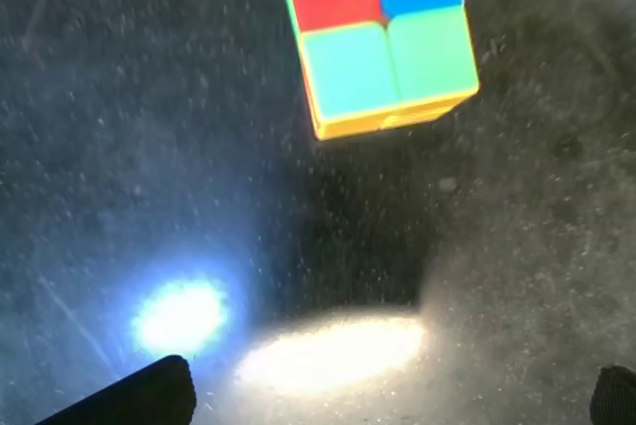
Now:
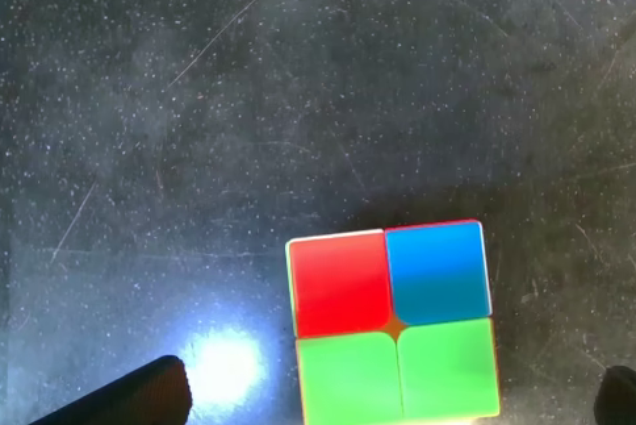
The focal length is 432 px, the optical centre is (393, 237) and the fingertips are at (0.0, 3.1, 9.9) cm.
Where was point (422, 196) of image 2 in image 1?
out of view
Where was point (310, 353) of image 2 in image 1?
[315, 46]
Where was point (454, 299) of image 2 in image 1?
out of view
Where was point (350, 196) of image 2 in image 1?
out of view
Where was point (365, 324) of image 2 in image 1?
[358, 16]
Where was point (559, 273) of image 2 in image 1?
[512, 31]
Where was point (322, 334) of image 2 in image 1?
[323, 28]
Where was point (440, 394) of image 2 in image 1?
[428, 75]
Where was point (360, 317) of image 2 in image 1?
[353, 10]
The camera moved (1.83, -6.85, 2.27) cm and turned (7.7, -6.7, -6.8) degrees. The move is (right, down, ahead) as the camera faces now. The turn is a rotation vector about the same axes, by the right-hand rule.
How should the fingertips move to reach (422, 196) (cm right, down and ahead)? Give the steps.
In image 1: out of view, so can't triangulate
Depth by eye ≈ 16.0 cm
Right of the camera = (x - centre x) · depth / focal length = (422 - 393) · 16.0 / 432 = 1.1 cm
Down from the camera = (y - centre y) · depth / focal length = (196 - 237) · 16.0 / 432 = -1.5 cm
From the fingertips = (right, down, depth) - fingertips = (1.1, -1.5, 16.0) - (0.0, 3.1, 9.9) = (1.1, -4.6, 6.1) cm
Between the fingers? no
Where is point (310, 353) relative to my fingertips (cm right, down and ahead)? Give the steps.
In image 1: (315, 46)
Lens distortion: small
Corrected for the turn = (315, 46) rotated by (-7.7, 6.7, 6.8) degrees = (387, 109)
Shift in y = 109 - 353 = -244 px
Pixels from centre = 109 - 237 = -128 px
Depth = (focal length · move down - pixels from centre · move ahead) / shift = (432 · (-6.85) - (-128) · 2.27) / (-244) = (-2959.2 - (-290.56)) / (-244) = -2668.64 / (-244) = 10.9 cm
Right of the camera = (x - centre x) · depth / focal length = (310 - 393) · 10.9 / 432 = -2.1 cm
Down from the camera = (y - centre y) · depth / focal length = (353 - 237) · 10.9 / 432 = 2.9 cm
From the fingertips = (right, down, depth) - fingertips = (-2.1, 2.9, 10.9) - (0.0, 3.1, 9.9) = (-2.1, -0.2, 1.0) cm
Between the fingers? maybe
